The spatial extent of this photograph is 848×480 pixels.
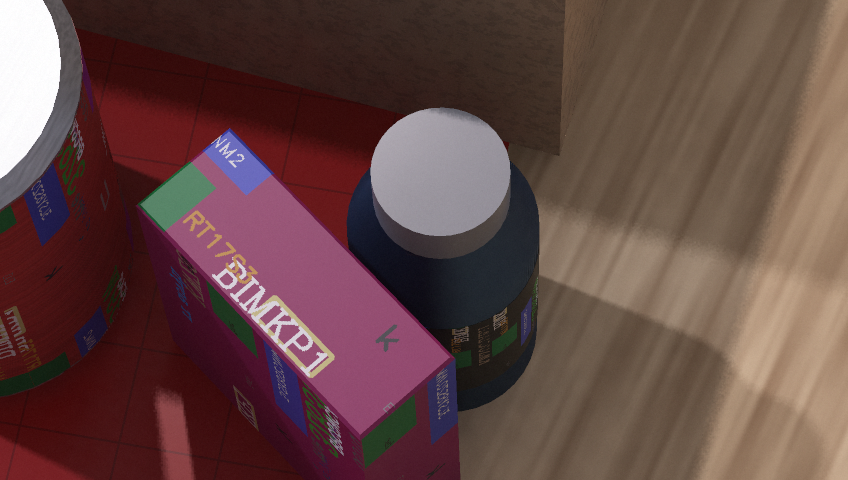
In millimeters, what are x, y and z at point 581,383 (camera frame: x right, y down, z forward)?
(38, 34, 764)

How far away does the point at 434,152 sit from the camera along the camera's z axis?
68.3 cm

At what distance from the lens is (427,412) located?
691mm

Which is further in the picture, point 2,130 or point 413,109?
point 413,109

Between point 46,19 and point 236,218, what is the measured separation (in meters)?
0.059

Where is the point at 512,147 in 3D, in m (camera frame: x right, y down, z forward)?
(0.022, -0.023, 0.788)

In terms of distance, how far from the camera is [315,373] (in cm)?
67.5

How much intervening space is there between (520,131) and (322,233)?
0.106m

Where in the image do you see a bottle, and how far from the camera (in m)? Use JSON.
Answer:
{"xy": [454, 243], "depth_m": 0.680}

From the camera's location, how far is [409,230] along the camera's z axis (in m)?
0.677

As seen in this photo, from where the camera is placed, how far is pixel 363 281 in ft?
2.239

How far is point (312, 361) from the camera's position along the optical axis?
67.6 centimetres

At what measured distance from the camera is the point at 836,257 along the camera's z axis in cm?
77.5

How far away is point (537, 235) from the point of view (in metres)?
0.706

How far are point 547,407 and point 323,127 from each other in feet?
0.301

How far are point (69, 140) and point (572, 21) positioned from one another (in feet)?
0.414

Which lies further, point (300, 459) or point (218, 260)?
point (300, 459)

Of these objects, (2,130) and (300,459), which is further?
(300,459)
